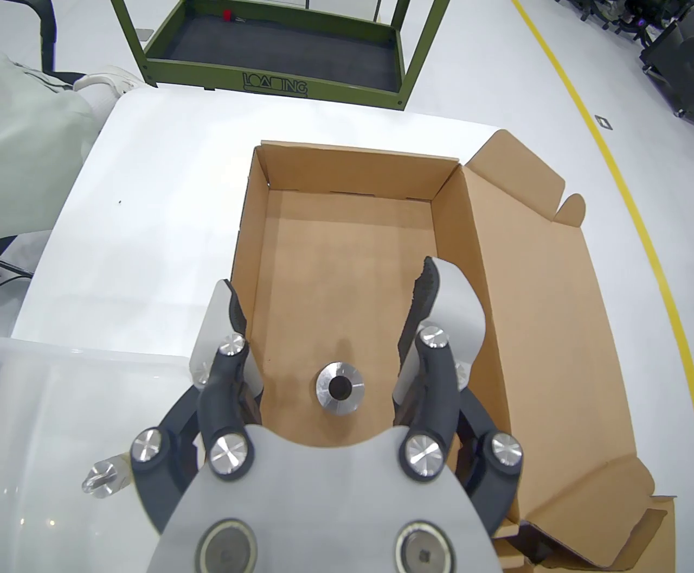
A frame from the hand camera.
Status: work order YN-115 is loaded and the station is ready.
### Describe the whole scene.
An open cardboard box sits on a white table beneath a gripper, with a ring-shaped metal piece lying in the box and a translucent plastic bin to the left. Beyond the table is a green-framed cart with a dark tray, and a yellow line runs along the pale floor on the right. Part of a person in light clothing is visible at the left edge.

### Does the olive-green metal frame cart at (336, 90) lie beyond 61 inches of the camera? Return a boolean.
false

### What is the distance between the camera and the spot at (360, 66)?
28.5 inches

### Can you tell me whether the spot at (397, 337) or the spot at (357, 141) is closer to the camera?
the spot at (397, 337)

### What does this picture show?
A two-fingered gripper is positioned over an open cardboard box with a round metal part inside it.

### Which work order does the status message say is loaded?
The loaded work order is YN-115.

